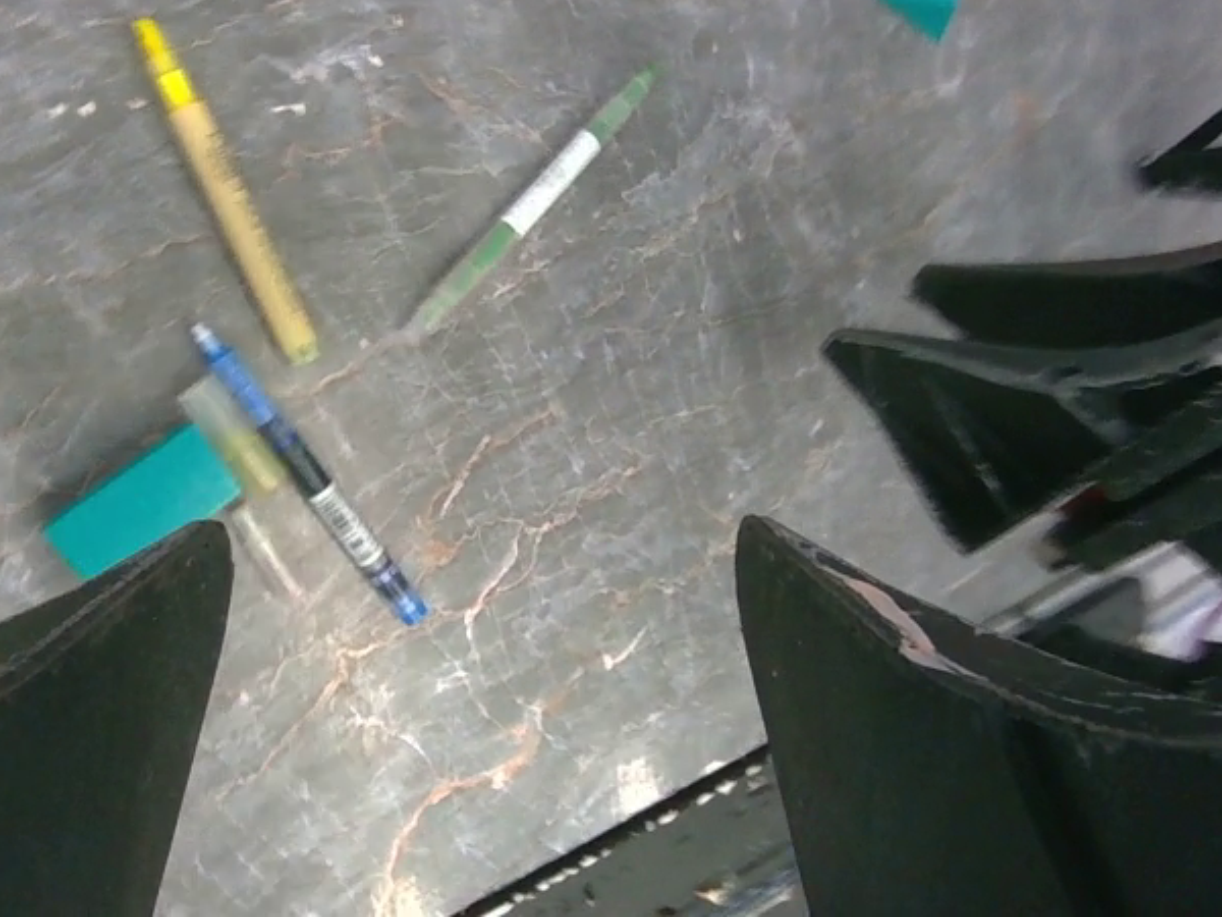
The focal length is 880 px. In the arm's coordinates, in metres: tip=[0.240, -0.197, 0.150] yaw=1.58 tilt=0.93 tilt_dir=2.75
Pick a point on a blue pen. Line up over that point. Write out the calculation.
Blue pen: pixel (341, 520)
Going straight down, the gripper lands at: (277, 470)
Offset right in the picture ≈ 0.020 m
Offset up in the picture ≈ -0.017 m
Picture right, in the arm's axes = (cos(yaw), sin(yaw)) = (cos(1.58), sin(1.58)) = (-0.009, 1.000)
Picture up, in the arm's axes = (-sin(yaw), cos(yaw)) = (-1.000, -0.009)
Move = offset right * picture right + offset up * picture up = 0.020 * (-0.009, 1.000) + (-0.017) * (-1.000, -0.009) = (0.017, 0.020) m
New position = tip + move = (0.240, -0.197) + (0.017, 0.020) = (0.257, -0.177) m
Length of the move = sqrt(0.017^2 + 0.020^2) = 0.026 m
Lined up already (within 0.02 m)? 0.026 >= 0.02, so no
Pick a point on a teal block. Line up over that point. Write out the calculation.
Teal block: pixel (174, 490)
Going straight down, the gripper lands at: (277, 470)
Offset right in the picture ≈ -0.031 m
Offset up in the picture ≈ -0.003 m
Picture right, in the arm's axes = (cos(yaw), sin(yaw)) = (cos(1.58), sin(1.58)) = (-0.009, 1.000)
Picture up, in the arm's axes = (-sin(yaw), cos(yaw)) = (-1.000, -0.009)
Move = offset right * picture right + offset up * picture up = -0.031 * (-0.009, 1.000) + (-0.003) * (-1.000, -0.009) = (0.003, -0.031) m
New position = tip + move = (0.240, -0.197) + (0.003, -0.031) = (0.243, -0.228) m
Length of the move = sqrt(0.003^2 + (-0.031)^2) = 0.031 m
Lined up already (within 0.02 m)? 0.031 >= 0.02, so no
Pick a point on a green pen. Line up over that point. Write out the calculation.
Green pen: pixel (510, 229)
Going straight down, the gripper lands at: (277, 470)
Offset right in the picture ≈ 0.086 m
Offset up in the picture ≈ 0.080 m
Picture right, in the arm's axes = (cos(yaw), sin(yaw)) = (cos(1.58), sin(1.58)) = (-0.009, 1.000)
Picture up, in the arm's axes = (-sin(yaw), cos(yaw)) = (-1.000, -0.009)
Move = offset right * picture right + offset up * picture up = 0.086 * (-0.009, 1.000) + 0.080 * (-1.000, -0.009) = (-0.081, 0.085) m
New position = tip + move = (0.240, -0.197) + (-0.081, 0.085) = (0.159, -0.112) m
Length of the move = sqrt((-0.081)^2 + 0.085^2) = 0.117 m
Lined up already (within 0.02 m)? 0.117 >= 0.02, so no
